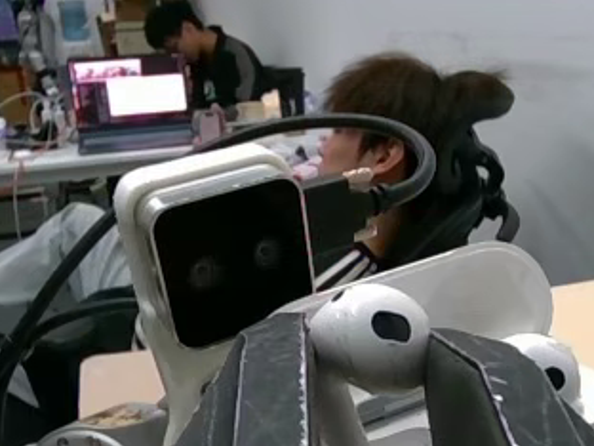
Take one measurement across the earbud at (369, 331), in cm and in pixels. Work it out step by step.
Physical size ≈ 1.5 cm
Edge pixels: (369, 284), (369, 391)
Apparent size = 391 - 284 = 107 px
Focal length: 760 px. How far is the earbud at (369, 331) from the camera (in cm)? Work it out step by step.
Distance from the camera = focal length × physical size / apparent size = 760 × 1.5 / 107 = 10.7 cm
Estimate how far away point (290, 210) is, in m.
0.198
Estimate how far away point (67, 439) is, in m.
0.263
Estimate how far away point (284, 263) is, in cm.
20.1
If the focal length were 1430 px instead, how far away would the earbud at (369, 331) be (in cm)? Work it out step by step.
Distance from the camera = focal length × physical size / apparent size = 1430 × 1.5 / 107 = 20.0 cm
